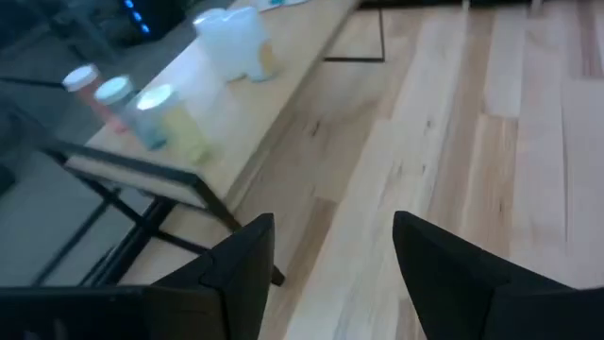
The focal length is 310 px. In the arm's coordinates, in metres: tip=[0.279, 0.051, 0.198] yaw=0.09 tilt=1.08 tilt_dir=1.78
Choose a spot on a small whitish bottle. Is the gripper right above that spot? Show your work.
Small whitish bottle: pixel (160, 103)
Spot straight below the gripper: below the picture
Offset right in the picture ≈ -0.122 m
Offset up in the picture ≈ 0.127 m
Picture right, in the arm's axes = (cos(yaw), sin(yaw)) = (cos(0.09), sin(0.09)) = (0.996, 0.090)
Picture up, in the arm's axes = (-sin(yaw), cos(yaw)) = (-0.090, 0.996)
Move = offset right * picture right + offset up * picture up = -0.122 * (0.996, 0.090) + 0.127 * (-0.090, 0.996) = (-0.133, 0.116) m
New position = tip + move = (0.279, 0.051) + (-0.133, 0.116) = (0.146, 0.167) m
Length of the move = sqrt((-0.133)^2 + 0.116^2) = 0.176 m
Lined up (within 0.02 m)? 0.176 >= 0.02, so no
